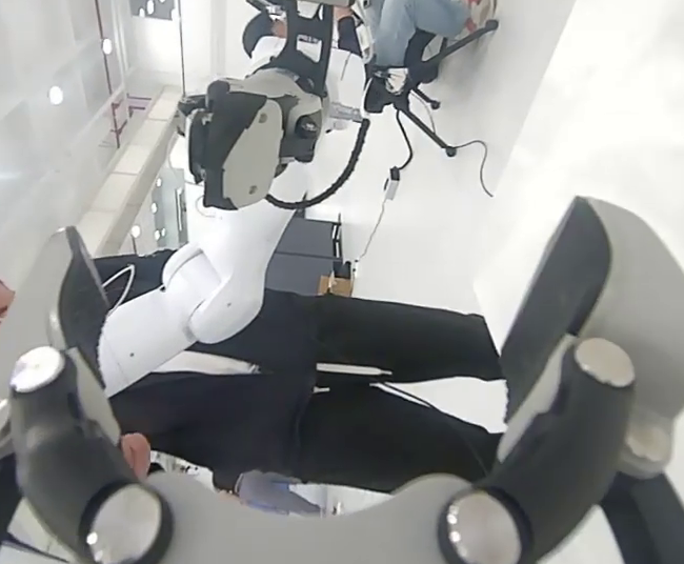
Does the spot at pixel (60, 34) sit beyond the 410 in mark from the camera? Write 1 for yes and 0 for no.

0

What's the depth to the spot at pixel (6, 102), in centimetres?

375.7 cm.

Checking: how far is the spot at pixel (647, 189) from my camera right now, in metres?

0.337 m.

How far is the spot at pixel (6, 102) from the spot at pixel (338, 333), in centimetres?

440.7 cm.

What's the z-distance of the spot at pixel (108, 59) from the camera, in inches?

207.4 in.

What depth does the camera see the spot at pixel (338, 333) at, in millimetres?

1004 mm.

